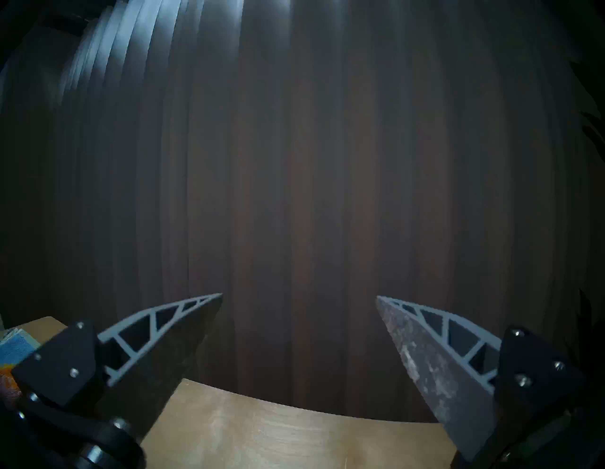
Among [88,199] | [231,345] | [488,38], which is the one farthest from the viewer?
[88,199]

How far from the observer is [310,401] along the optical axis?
886 mm

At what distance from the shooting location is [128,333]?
66 millimetres

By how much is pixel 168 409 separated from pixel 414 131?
0.899m

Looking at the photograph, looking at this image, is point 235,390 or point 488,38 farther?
point 235,390

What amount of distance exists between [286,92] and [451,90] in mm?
567

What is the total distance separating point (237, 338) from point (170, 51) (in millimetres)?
1407

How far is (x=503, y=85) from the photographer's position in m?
0.585

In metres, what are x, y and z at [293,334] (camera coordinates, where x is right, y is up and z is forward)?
(-0.020, -0.391, 0.871)

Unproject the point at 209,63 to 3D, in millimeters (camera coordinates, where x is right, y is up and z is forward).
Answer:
(-390, 741, 904)

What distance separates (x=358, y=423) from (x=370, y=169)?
2.207 feet

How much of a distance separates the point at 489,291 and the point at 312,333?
24.35 inches

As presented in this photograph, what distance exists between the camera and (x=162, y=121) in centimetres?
98.5

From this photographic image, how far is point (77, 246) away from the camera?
124.1cm

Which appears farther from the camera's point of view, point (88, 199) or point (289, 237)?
point (88, 199)

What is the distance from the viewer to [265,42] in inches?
32.54

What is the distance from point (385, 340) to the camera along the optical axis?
76.6cm

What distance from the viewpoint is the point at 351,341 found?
0.805 meters

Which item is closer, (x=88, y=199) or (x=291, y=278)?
(x=291, y=278)

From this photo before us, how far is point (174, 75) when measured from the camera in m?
0.959

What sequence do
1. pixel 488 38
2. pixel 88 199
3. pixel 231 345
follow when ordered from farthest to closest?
1. pixel 88 199
2. pixel 231 345
3. pixel 488 38

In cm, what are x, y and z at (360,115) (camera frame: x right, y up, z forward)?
(20.4, 39.1, 73.6)

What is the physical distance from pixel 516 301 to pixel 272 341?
884mm
